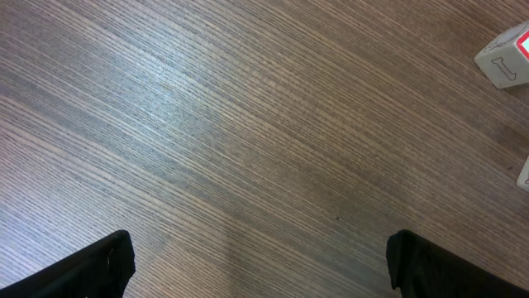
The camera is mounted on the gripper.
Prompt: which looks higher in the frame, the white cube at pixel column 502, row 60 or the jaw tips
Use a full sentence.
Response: The white cube at pixel column 502, row 60 is higher in the frame.

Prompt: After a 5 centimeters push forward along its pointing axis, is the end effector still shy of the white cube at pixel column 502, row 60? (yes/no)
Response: Yes.

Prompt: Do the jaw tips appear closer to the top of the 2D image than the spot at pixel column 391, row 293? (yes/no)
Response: Yes.

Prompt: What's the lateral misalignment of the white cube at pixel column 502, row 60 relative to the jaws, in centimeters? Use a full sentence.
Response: For the fingers to line up with the white cube at pixel column 502, row 60, the hand should shift 15.7 centimeters right.

